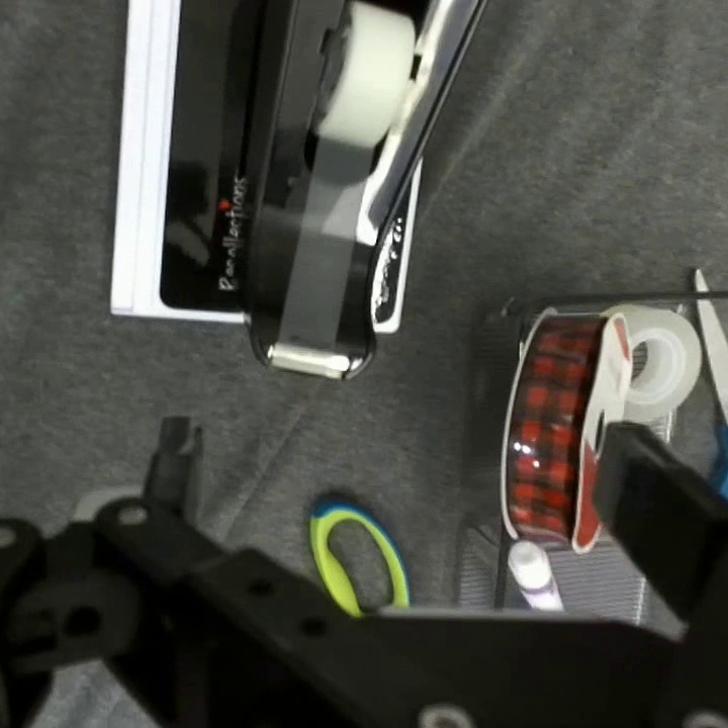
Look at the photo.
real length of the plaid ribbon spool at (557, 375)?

It comes to about 3.6 in.

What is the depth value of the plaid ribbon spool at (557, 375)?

Looks like 11.4 in.

